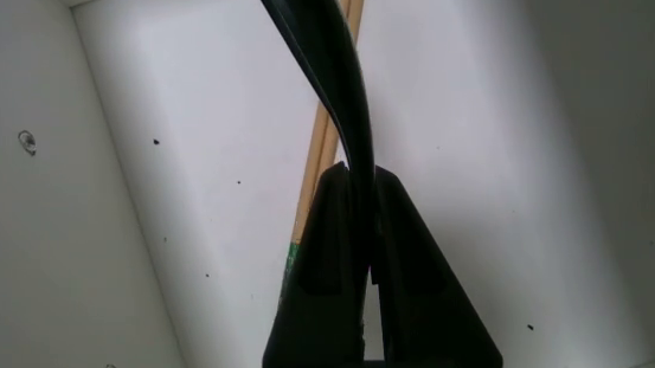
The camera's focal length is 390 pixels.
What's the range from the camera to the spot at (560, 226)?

18.1 cm

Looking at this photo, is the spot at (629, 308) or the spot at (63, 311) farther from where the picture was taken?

The spot at (629, 308)

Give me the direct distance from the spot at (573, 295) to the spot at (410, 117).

11.6 cm

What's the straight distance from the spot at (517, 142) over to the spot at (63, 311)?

20.4 cm

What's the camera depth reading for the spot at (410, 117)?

18.9 cm

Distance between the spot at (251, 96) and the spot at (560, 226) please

16.5 cm

